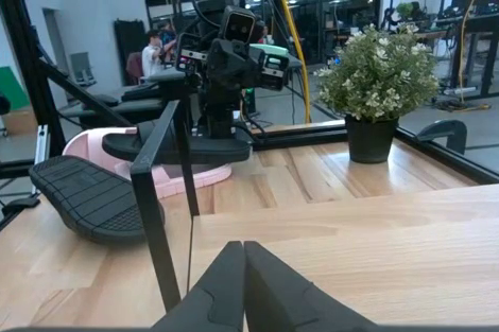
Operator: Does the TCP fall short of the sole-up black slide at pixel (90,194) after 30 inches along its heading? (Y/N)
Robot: N.
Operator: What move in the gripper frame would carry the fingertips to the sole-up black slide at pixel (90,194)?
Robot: Left: 17.9 centimetres, down: 11.2 centimetres and forward: 34.3 centimetres.
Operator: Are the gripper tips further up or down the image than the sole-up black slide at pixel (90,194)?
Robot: Down.
